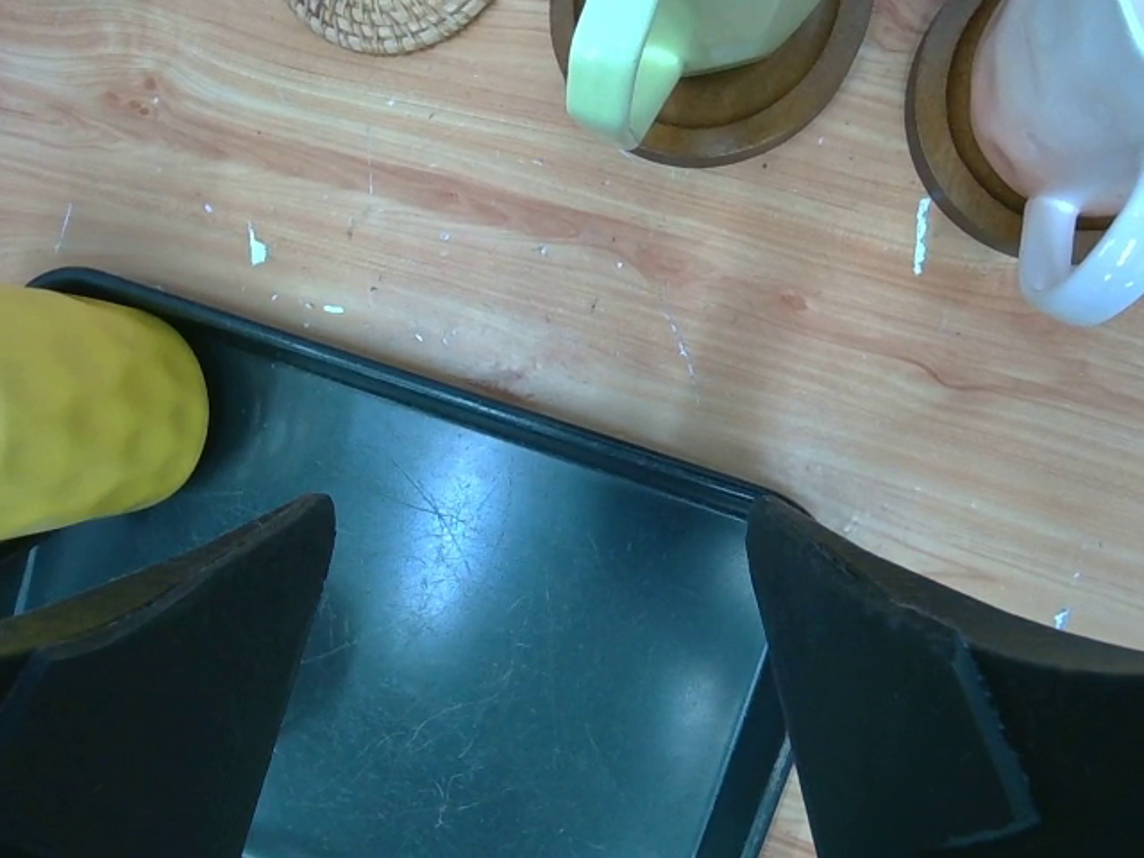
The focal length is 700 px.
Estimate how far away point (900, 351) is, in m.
0.24
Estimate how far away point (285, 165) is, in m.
0.28
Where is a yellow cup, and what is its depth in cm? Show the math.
Position in the image: (100, 383)
Opposite edges: (104, 302), (104, 515)
Span in the image = 515 - 302 = 213 px
Physical span ≈ 7.7 cm
Depth = focal length × physical span / span in the image = 700 × 7.7 / 213 = 25.3 cm
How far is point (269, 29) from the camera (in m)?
0.28
